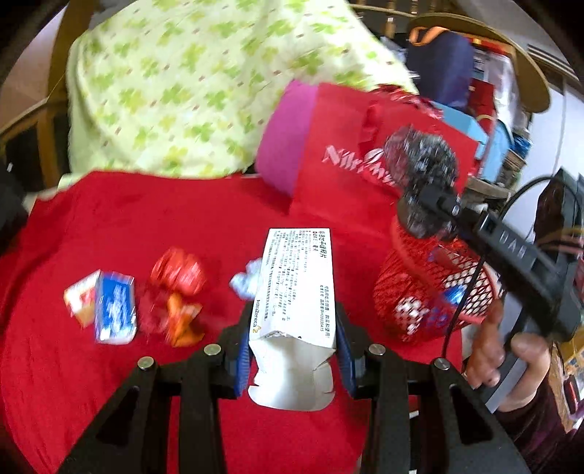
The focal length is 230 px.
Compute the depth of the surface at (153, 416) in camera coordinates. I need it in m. 0.046 m
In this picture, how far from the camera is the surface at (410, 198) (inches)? 6.2 in
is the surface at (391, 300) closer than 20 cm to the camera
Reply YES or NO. NO
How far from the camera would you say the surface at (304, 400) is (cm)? 9.4 cm
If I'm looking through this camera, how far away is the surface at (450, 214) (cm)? 13.3 cm
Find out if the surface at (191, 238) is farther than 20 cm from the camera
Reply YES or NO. YES
